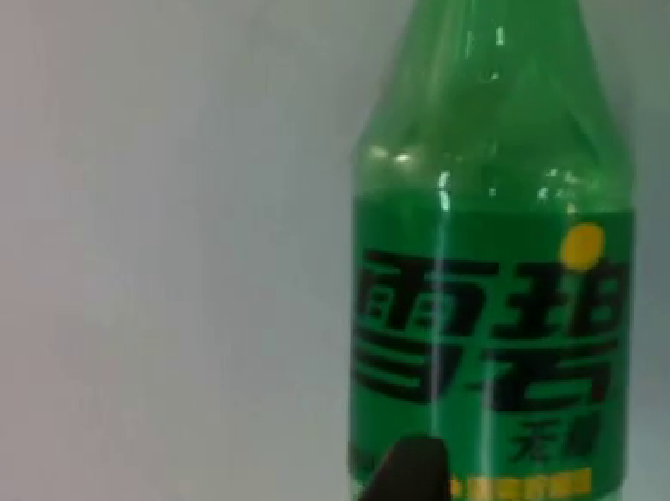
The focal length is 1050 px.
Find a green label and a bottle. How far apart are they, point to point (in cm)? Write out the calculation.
Green label: pixel (490, 333), depth ≈ 20.6 cm
Bottle: pixel (493, 173), depth ≈ 20.8 cm
Gap across the image ≈ 3.2 cm
Depth gap = 20.8 - 20.6 = 0.2 cm
Distance = sqrt(gap across the image^2 + depth gap^2) = sqrt(3.2^2 + 0.2^2) = 3.2 cm
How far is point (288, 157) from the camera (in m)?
0.265
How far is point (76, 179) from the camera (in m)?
0.269
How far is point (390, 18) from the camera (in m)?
0.261
